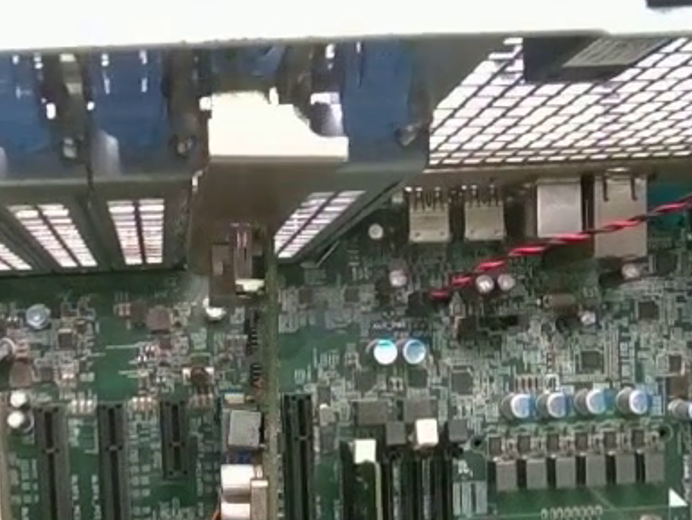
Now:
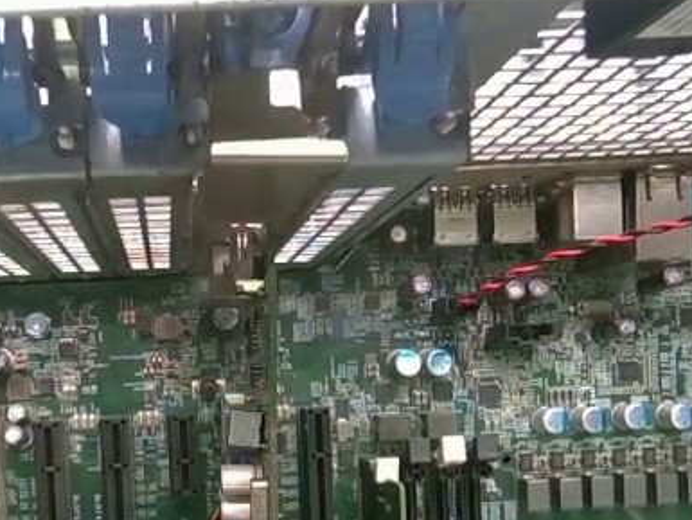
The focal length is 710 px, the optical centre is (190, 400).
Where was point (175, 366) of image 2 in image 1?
[167, 355]
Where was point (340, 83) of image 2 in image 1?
[313, 99]
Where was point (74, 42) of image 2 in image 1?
[78, 63]
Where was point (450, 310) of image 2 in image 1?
[423, 302]
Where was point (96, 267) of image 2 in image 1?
[93, 262]
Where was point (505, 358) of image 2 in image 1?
[477, 348]
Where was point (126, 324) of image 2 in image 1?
[121, 316]
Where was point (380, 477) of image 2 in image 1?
[358, 458]
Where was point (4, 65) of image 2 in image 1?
[17, 85]
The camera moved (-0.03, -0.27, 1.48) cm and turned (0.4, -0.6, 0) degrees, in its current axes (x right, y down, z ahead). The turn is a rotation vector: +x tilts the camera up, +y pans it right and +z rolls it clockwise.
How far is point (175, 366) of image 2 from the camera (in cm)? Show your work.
In image 1: (167, 355)
Lens distortion: small
With the camera's turn undone = (167, 355) rotated by (-0.4, 0.6, 0) degrees = (174, 360)
Shift in y = 360 - 366 = -6 px, too small to triangulate
Estimated depth ≈ 22.2 cm
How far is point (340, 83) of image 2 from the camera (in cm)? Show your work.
In image 1: (313, 99)
Lens distortion: small
With the camera's turn undone = (313, 99) rotated by (-0.4, 0.6, 0) degrees = (320, 104)
Shift in y = 104 - 83 = 21 px
Pixels from centre = 104 - 400 = -296 px
Depth = (focal length * move down - pixels from centre * move ahead) / shift = (710 * (-0.27) - (-296) * 1.48) / 21 = (-191.7 - (-438.08)) / 21 = 246.38 / 21 = 11.7 cm
